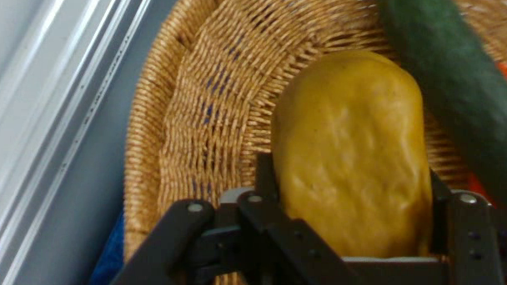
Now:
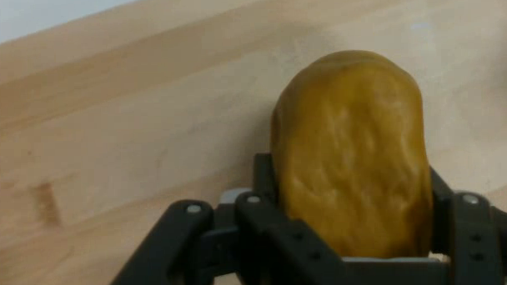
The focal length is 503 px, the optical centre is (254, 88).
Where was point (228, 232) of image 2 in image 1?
moved
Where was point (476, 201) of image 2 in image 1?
on the gripper
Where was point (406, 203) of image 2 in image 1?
moved
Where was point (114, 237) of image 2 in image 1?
out of view
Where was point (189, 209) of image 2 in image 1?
on the gripper
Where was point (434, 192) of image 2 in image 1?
on the gripper
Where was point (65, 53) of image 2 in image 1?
out of view
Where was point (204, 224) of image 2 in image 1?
on the gripper
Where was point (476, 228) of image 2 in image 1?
on the gripper
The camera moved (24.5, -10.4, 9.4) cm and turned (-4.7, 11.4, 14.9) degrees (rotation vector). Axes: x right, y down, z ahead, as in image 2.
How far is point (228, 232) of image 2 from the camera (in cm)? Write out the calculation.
Match in image 1: it moved, so can't triangulate
Depth by eye ~ 12.7 cm
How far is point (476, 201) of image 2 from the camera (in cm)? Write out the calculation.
Match in image 1: it moves with the camera, so can't triangulate
Depth by eye ~ 13.2 cm
